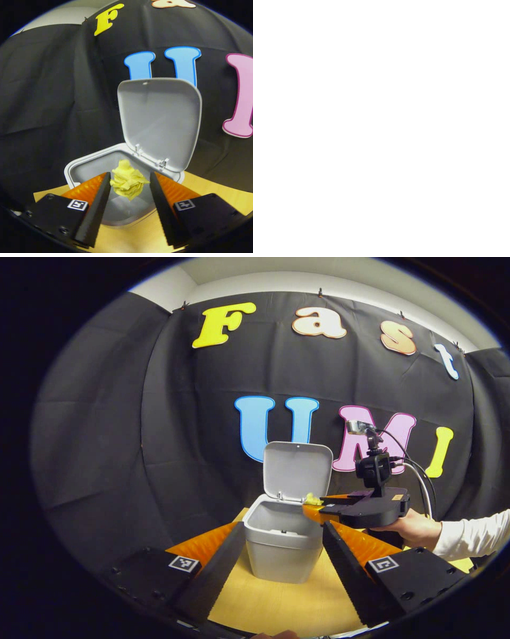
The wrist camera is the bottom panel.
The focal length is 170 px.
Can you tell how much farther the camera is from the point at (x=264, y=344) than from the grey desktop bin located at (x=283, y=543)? It's 28.3 centimeters deeper.
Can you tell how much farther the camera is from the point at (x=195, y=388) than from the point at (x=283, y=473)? It's 22.9 centimeters deeper.
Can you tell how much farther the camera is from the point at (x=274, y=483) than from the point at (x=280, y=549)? It's 17.9 centimeters deeper.
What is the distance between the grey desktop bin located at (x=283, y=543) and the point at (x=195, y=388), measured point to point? About 76.8 centimeters, straight-line.
